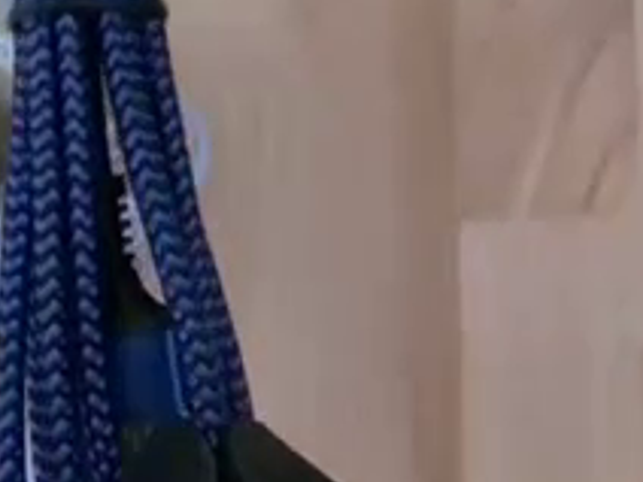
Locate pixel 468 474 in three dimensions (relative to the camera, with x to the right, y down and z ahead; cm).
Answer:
(3.9, 6.4, 27.8)

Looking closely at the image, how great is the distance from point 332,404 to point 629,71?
121 millimetres

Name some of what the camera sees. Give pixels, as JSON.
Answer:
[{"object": "band", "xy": [74, 19]}]

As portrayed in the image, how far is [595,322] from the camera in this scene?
28.0cm

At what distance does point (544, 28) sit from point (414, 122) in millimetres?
43

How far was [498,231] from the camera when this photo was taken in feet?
0.937

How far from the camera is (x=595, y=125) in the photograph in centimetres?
28.6

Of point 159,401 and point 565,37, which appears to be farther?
point 565,37

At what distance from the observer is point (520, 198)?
0.937 feet

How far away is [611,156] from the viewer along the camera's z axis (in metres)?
0.284

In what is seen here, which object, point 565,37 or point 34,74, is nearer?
point 34,74

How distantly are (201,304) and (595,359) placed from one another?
0.191 m

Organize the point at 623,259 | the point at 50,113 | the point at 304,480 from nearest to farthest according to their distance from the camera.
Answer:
1. the point at 304,480
2. the point at 50,113
3. the point at 623,259

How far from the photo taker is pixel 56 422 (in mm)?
102

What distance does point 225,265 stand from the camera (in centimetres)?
29.3

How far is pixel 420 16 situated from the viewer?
11.65 inches

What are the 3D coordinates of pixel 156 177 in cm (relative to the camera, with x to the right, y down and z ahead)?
(-1.9, -0.7, 11.2)

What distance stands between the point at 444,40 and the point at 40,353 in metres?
0.212
